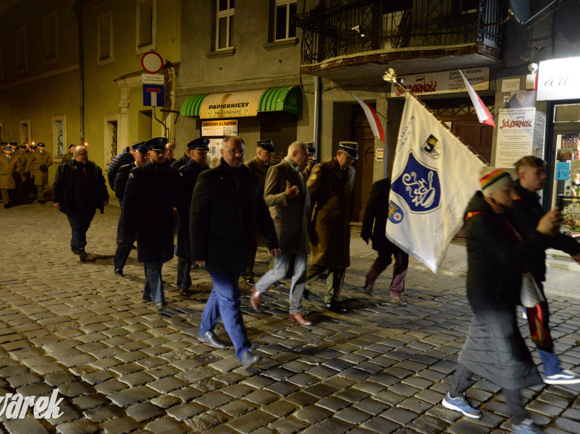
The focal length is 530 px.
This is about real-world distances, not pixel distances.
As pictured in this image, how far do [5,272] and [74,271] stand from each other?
0.94 meters

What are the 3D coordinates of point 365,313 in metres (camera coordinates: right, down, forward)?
(0.85, 1.08, 5.95)

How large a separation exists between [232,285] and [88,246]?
6859 mm

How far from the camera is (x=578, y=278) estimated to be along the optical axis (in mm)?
8321

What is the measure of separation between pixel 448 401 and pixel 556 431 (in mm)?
657

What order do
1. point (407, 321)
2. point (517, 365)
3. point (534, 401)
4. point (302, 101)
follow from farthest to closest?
point (302, 101)
point (407, 321)
point (534, 401)
point (517, 365)

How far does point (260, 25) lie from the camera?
49.3 ft

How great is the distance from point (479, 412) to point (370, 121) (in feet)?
15.8

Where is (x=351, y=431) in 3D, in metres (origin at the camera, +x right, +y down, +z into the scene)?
(0.37, 1.31, 3.26)

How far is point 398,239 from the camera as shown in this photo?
196 inches

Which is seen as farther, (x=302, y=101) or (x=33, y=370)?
(x=302, y=101)

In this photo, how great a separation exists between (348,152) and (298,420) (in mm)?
3209

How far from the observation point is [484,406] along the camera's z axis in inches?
144

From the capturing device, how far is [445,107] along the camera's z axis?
1236 cm

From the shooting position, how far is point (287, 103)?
1380cm

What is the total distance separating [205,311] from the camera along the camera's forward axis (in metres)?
4.76

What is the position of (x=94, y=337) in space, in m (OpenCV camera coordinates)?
(-1.79, 1.10, 4.87)

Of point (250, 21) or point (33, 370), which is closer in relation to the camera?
point (33, 370)

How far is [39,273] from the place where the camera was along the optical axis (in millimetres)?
7625

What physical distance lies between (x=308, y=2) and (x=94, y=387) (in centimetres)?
1221

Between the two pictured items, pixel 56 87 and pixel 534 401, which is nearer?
pixel 534 401

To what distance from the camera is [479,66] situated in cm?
1132

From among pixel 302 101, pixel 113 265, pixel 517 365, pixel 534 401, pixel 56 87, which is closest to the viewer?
pixel 517 365
